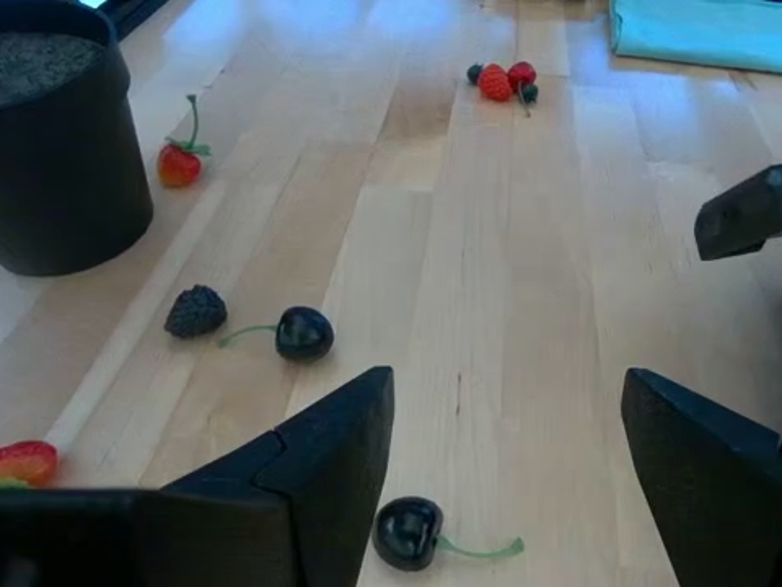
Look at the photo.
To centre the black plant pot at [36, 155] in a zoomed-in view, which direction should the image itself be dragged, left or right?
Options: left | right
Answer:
right
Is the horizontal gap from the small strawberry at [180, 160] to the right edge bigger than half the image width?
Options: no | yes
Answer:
yes
